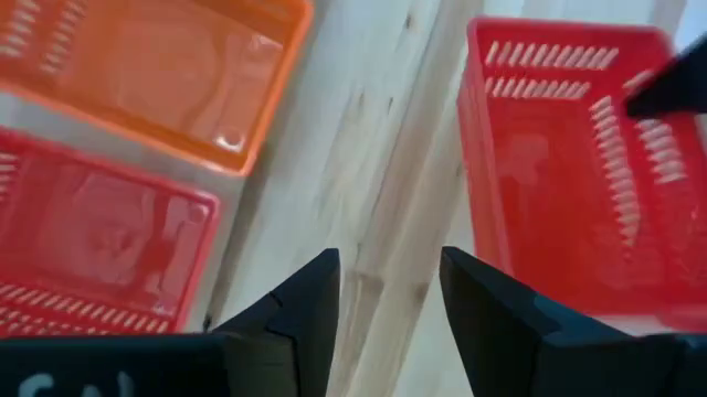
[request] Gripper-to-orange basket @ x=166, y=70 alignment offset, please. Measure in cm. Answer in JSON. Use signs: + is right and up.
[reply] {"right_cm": -14.7, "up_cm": 5.8}
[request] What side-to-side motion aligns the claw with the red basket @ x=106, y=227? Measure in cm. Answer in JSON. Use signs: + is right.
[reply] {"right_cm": -18.7}
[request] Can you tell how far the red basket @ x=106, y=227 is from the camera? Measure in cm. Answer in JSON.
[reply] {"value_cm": 25.0}
